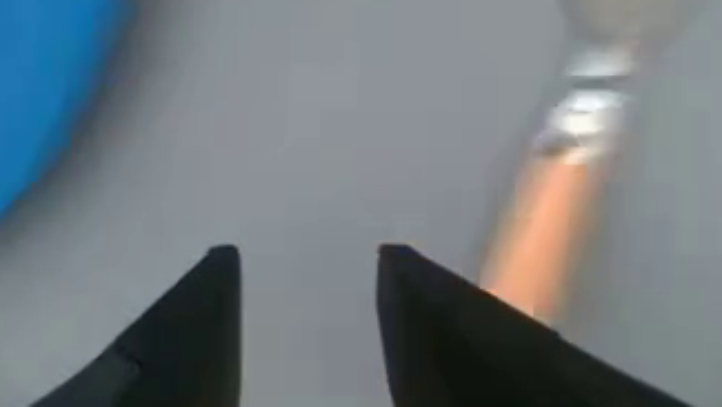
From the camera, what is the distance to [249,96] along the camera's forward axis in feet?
0.548

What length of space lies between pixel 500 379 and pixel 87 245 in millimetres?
134

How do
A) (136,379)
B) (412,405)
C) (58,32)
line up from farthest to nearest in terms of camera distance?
(58,32) → (412,405) → (136,379)

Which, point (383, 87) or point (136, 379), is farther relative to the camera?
point (383, 87)

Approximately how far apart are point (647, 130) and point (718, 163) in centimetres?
1.4

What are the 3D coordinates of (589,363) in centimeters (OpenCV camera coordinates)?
(2.1, 1.5, 7.5)

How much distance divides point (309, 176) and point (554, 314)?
6.0 cm

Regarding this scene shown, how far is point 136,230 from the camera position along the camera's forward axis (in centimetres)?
17.4

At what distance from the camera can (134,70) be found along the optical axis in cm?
17.0

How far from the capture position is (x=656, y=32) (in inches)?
6.05

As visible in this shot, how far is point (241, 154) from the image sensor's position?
0.552 feet

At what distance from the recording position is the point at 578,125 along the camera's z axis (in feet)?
0.515

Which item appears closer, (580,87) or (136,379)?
(136,379)

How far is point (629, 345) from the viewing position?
16.0cm

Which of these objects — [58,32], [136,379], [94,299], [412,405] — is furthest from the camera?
[94,299]

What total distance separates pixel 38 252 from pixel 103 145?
0.034 meters

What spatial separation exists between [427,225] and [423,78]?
3.2 centimetres

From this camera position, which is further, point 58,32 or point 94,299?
point 94,299

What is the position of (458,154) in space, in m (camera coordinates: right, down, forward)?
(0.020, -0.011, 0.161)

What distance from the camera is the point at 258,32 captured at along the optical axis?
16.5cm

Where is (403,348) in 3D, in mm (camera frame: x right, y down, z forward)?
(5, 18, 94)

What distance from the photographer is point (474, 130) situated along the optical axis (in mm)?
161

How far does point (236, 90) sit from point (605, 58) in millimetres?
80
